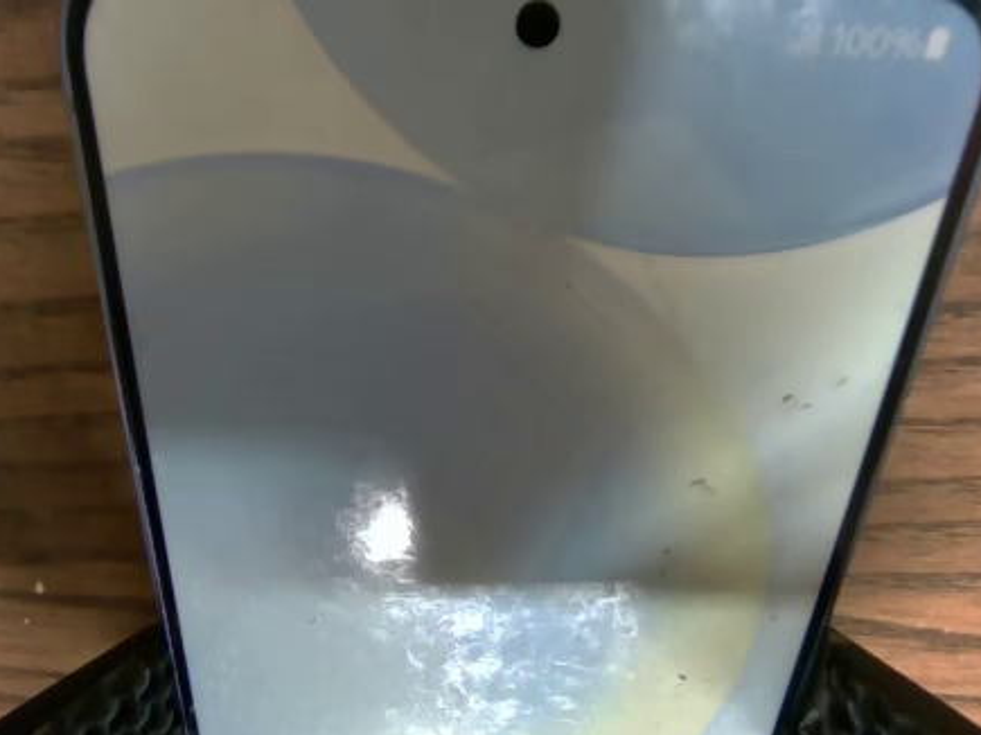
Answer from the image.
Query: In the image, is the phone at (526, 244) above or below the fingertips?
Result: Above.
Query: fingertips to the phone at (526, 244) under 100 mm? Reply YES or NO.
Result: YES.
